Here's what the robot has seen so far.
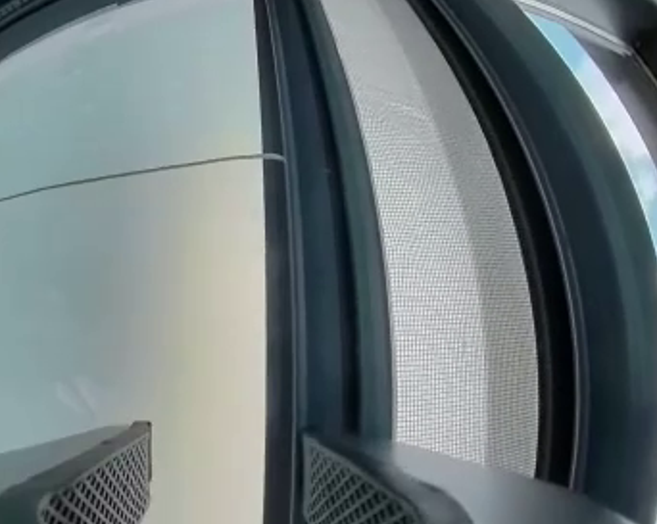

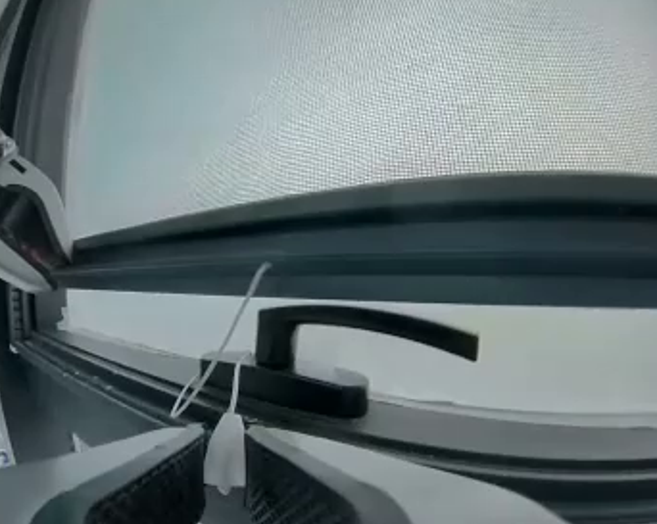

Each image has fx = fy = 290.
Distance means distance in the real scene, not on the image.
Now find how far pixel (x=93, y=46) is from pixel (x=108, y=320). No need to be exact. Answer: The estimated distance from pixel (x=93, y=46) to pixel (x=108, y=320) is 45 cm.
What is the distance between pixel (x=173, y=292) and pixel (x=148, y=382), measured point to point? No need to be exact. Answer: The real-world distance between pixel (x=173, y=292) and pixel (x=148, y=382) is approximately 9 cm.
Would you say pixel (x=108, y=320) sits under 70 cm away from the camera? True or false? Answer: True.
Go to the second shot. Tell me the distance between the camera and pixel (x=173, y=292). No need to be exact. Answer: The camera depth at pixel (x=173, y=292) is 14 cm.
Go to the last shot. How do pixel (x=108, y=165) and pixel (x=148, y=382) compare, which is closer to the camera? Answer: The nearer to the camera, of pixel (x=108, y=165) and pixel (x=148, y=382), is pixel (x=148, y=382).
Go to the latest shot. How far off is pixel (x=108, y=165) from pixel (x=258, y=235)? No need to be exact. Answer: From pixel (x=258, y=235) to pixel (x=108, y=165) it is 30 cm.
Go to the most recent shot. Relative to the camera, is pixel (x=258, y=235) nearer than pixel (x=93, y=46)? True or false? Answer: True.
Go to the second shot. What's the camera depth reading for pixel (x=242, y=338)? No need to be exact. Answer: Pixel (x=242, y=338) is at a depth of 22 cm.
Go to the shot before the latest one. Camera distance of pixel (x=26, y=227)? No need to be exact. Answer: In camera coordinates, pixel (x=26, y=227) has a depth of 18 cm.
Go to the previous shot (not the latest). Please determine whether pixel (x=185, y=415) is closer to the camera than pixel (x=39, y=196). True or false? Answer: True.
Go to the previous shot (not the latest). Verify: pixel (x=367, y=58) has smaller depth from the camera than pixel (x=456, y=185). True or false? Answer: False.
